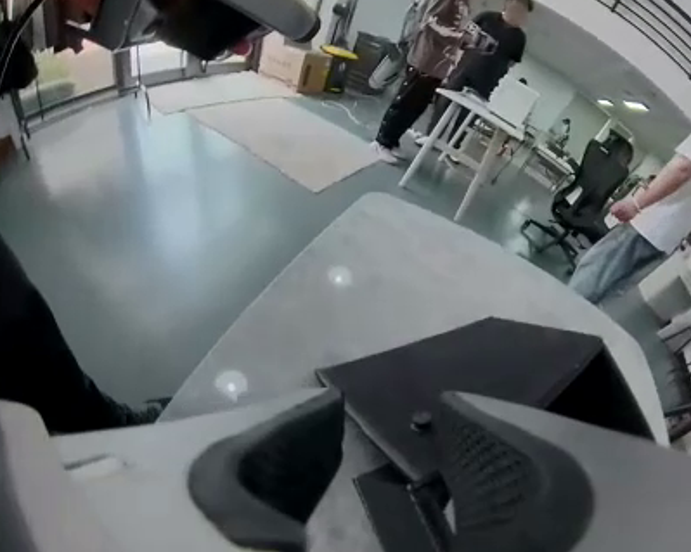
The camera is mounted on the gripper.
Between the spot at pixel 267,331 and the spot at pixel 329,205, the greater distance from the camera belongs to the spot at pixel 329,205.
Between the spot at pixel 435,274 and the spot at pixel 295,308, the greater distance from the camera belongs to the spot at pixel 435,274.
The spot at pixel 544,250 appears at a camera distance of 6 feet.
From the spot at pixel 544,250 to the spot at pixel 435,274 it is 7 feet.
Measured from the camera, the spot at pixel 496,38 is 5 feet away.
From the look of it, the spot at pixel 406,161 is 7 feet from the camera.
